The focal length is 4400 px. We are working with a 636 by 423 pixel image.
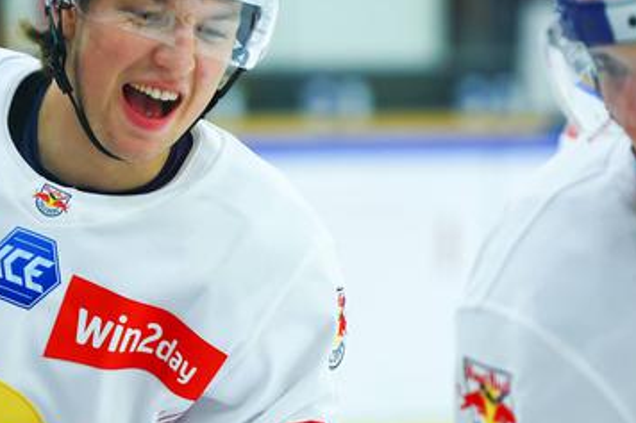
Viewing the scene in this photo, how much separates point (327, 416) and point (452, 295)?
6.86m

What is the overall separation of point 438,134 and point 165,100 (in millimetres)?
7341

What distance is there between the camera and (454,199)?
1132 centimetres

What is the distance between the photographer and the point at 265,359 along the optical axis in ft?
14.0

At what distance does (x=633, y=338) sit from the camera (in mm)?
3489

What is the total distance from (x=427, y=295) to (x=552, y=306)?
301 inches

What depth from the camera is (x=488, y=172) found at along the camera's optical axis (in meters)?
11.5

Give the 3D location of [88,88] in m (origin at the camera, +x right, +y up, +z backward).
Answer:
(-0.22, 0.12, -4.25)

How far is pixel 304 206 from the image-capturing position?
14.6ft

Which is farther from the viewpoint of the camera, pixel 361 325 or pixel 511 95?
pixel 511 95

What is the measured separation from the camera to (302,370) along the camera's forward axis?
4302 millimetres

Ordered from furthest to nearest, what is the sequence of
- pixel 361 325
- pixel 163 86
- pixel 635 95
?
pixel 361 325
pixel 163 86
pixel 635 95

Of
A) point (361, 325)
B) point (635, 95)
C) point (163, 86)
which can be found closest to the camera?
point (635, 95)

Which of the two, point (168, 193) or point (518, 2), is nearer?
point (168, 193)

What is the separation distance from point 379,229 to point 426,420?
51 centimetres

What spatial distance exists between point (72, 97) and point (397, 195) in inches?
273

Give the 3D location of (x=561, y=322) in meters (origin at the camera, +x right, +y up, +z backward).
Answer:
(0.19, -0.09, -3.51)

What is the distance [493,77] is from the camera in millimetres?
16866

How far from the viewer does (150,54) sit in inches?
164

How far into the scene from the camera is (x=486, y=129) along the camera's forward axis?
39.4 ft

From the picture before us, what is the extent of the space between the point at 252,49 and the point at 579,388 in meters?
0.93

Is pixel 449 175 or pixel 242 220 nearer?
pixel 242 220

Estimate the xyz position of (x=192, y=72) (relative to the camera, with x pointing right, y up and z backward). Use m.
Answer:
(-0.12, 0.13, -4.17)
